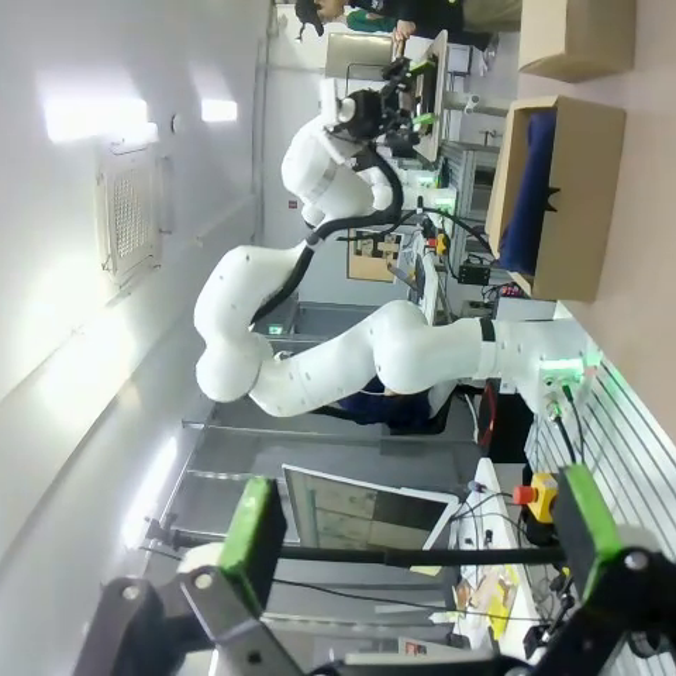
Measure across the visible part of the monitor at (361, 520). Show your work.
True size ~ 31.1 cm
Endpoints: (292, 505), (428, 536)
Size in pixels = sqrt((428 - 292)**2 + (536 - 505)**2) = 139 px
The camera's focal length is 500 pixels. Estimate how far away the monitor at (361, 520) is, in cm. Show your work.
Distance from the camera = focal length * true size / size in pixels = 500 * 31.1 / 139 = 111.9 cm
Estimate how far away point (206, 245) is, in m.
4.008
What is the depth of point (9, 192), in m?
1.642
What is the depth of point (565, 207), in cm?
53.9
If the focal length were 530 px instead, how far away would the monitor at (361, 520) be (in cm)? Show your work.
Distance from the camera = focal length * true size / size in pixels = 530 * 31.1 / 139 = 118.6 cm
